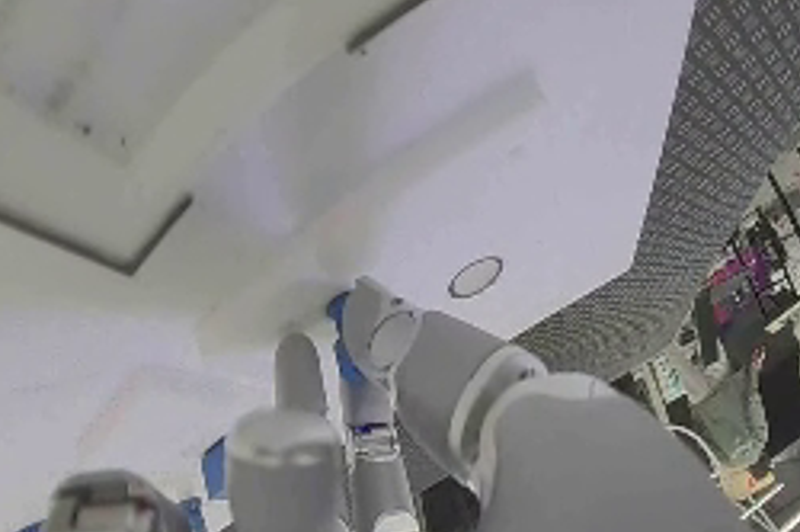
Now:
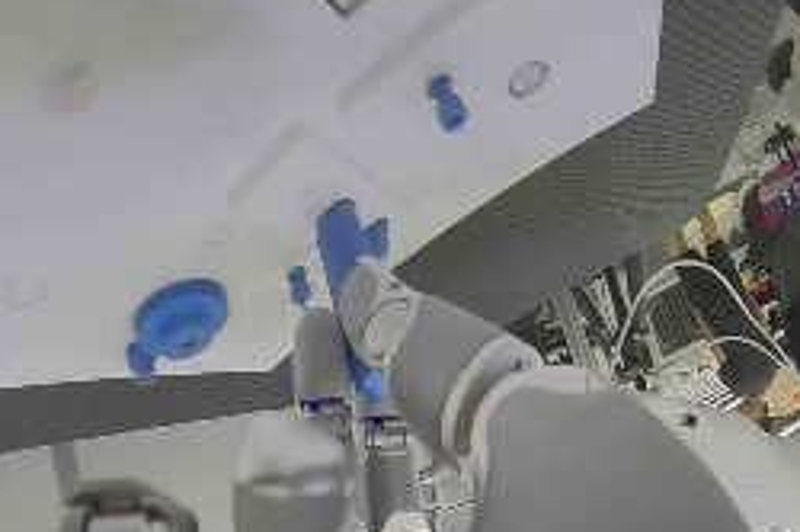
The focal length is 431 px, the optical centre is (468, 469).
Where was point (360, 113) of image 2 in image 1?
[233, 351]
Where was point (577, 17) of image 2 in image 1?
[548, 192]
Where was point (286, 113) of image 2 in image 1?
[123, 368]
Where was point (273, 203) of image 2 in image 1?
[140, 451]
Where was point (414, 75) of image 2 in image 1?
[305, 298]
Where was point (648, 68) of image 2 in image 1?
[630, 238]
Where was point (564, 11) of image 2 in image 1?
[531, 187]
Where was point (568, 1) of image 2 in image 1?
[536, 174]
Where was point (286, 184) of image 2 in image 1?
[151, 433]
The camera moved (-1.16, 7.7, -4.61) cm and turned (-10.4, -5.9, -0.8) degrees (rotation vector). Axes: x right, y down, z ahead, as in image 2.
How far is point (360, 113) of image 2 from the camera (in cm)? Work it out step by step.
Same point in image 1: (233, 351)
Lens distortion: too large to triangulate
Depth ≈ 16.8 cm
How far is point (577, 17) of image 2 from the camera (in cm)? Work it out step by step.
Same point in image 1: (548, 192)
Lens distortion: too large to triangulate
Depth ≈ 15.8 cm
